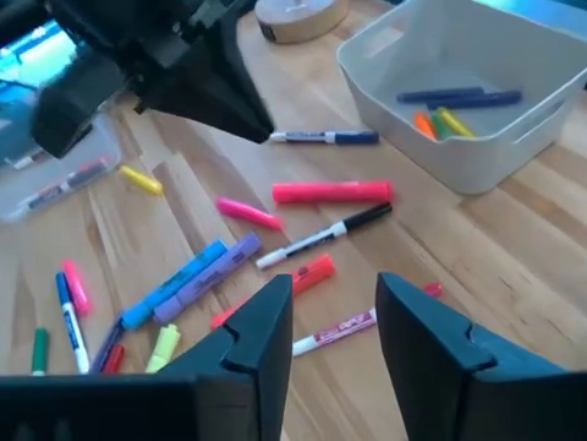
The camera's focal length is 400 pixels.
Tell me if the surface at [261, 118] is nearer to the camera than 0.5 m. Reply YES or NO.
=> YES
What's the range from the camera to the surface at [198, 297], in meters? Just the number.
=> 0.374
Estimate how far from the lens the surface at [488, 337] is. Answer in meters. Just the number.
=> 0.068
